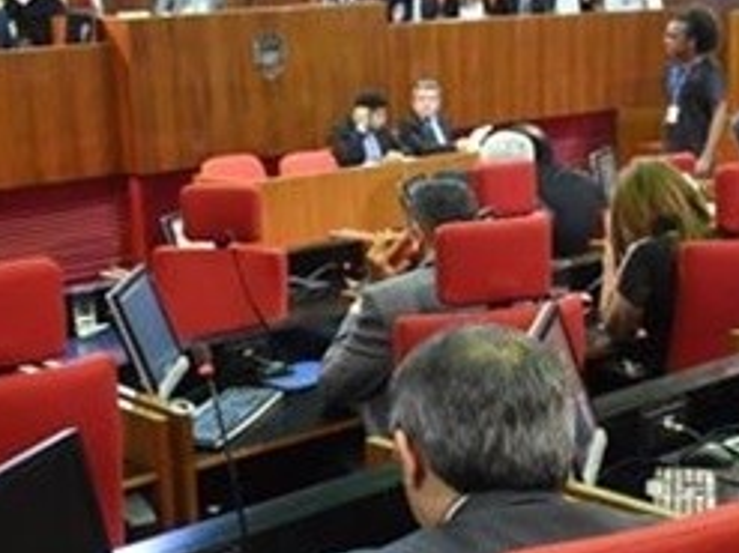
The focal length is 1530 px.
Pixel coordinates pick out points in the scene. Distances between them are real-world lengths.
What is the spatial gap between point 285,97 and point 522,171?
3.25 metres

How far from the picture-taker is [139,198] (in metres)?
8.32

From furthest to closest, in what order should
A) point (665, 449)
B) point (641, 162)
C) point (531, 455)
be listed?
point (641, 162) > point (665, 449) > point (531, 455)

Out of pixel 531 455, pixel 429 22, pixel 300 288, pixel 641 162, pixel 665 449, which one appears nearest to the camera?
pixel 531 455

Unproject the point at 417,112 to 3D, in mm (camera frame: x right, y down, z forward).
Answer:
(265, -912, 8429)

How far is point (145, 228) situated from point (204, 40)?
1084 millimetres

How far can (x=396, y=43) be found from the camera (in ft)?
30.8

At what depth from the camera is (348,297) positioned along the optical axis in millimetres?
5046

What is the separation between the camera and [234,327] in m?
4.83

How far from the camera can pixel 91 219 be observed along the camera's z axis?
8.38 m

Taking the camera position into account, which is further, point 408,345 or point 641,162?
point 641,162

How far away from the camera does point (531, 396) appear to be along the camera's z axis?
1781 millimetres

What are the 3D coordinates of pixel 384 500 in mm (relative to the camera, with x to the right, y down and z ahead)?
(26, 388, 2661)

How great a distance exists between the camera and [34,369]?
337 cm

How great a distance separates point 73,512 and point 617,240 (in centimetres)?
249

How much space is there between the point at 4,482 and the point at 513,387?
786 mm

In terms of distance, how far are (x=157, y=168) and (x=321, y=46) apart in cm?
124

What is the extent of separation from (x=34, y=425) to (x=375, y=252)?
7.28 ft

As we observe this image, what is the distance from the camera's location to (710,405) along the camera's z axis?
11.3 ft

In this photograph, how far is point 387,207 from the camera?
7.72 metres

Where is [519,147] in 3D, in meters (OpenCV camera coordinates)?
(0.60, -0.51, 6.06)

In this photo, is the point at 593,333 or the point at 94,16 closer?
the point at 593,333

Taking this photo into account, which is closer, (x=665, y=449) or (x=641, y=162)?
(x=665, y=449)
